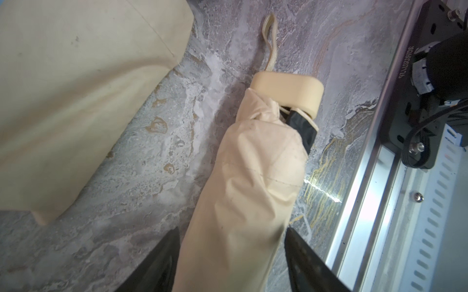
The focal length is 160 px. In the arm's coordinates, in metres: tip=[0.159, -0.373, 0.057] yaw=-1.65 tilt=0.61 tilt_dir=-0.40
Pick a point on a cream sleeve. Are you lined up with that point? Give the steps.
Cream sleeve: pixel (227, 215)
Going straight down, the gripper lands at: (232, 236)
Error right in the image ~ -0.002 m
Error up in the image ~ 0.011 m
Image right, in the arm's axes = (cos(yaw), sin(yaw)) = (cos(-1.65), sin(-1.65)) = (-0.079, -0.997)
Image up, in the arm's axes = (-sin(yaw), cos(yaw)) = (0.997, -0.079)
Move = error right * image right + error up * image up = -0.002 * (-0.079, -0.997) + 0.011 * (0.997, -0.079) = (0.011, 0.001) m
Target = tip + move = (0.159, -0.373) + (0.011, 0.001) = (0.170, -0.372) m
Distance to move = sqrt(0.011**2 + 0.001**2) = 0.011 m
Lined up (within 0.02 m)? 0.011 < 0.02, so yes
